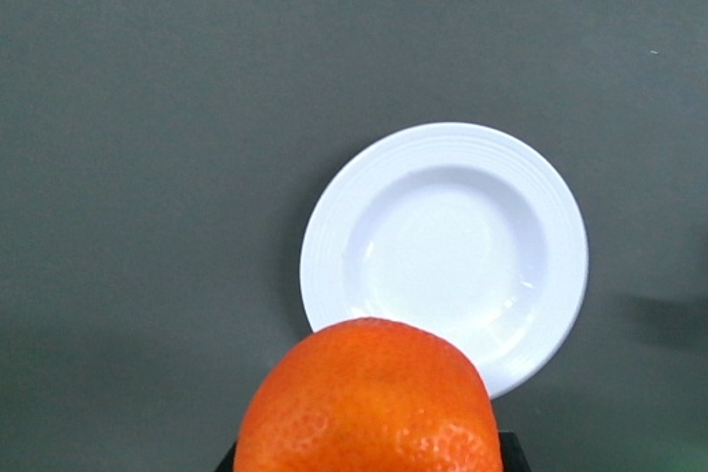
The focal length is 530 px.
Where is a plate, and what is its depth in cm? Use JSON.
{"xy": [443, 249], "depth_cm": 41.5}
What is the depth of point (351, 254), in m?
0.393
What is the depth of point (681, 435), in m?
0.504
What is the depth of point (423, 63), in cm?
39.2
